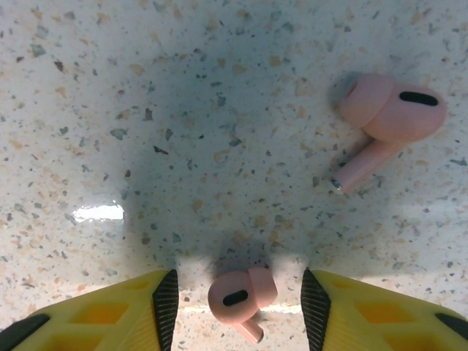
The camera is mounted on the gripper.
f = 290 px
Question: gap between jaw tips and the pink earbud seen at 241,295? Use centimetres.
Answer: Around 0.6 centimetres.

